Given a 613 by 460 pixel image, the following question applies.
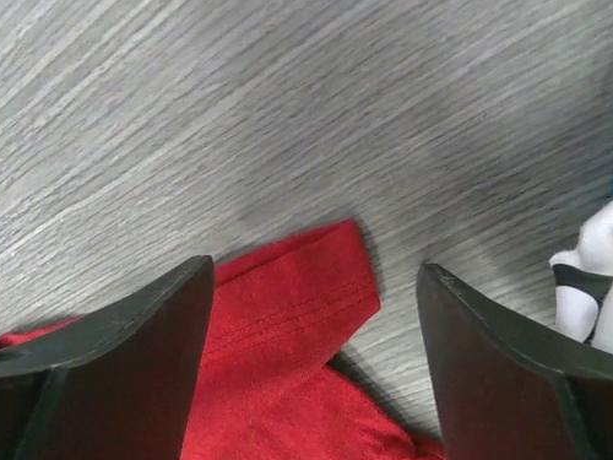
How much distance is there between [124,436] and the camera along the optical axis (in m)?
0.085

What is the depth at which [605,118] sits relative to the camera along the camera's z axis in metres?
0.123

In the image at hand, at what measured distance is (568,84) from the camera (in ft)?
0.403

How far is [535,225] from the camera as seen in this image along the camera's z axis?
0.454 feet

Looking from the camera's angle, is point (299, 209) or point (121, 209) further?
point (121, 209)

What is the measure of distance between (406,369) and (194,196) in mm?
95

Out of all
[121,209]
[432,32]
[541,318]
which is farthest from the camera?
[121,209]

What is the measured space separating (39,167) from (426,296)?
0.486ft

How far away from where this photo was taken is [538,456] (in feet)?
0.219

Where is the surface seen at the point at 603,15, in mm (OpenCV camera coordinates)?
(75, -54, 115)

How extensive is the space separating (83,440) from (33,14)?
14.8cm

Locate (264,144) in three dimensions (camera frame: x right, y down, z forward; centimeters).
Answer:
(-1.3, -2.7, 15.3)

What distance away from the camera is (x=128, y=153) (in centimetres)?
16.9

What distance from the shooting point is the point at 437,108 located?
0.441ft

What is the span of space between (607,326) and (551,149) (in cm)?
5.9

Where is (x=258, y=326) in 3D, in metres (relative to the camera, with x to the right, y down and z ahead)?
(-0.017, 0.035, 0.175)

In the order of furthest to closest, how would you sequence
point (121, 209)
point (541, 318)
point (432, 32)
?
1. point (121, 209)
2. point (541, 318)
3. point (432, 32)

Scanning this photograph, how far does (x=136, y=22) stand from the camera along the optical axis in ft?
0.494

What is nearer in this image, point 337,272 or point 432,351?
point 432,351

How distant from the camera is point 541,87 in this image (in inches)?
4.92

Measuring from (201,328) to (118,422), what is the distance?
5.4cm

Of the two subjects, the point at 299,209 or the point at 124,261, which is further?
the point at 124,261

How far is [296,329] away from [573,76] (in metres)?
0.116
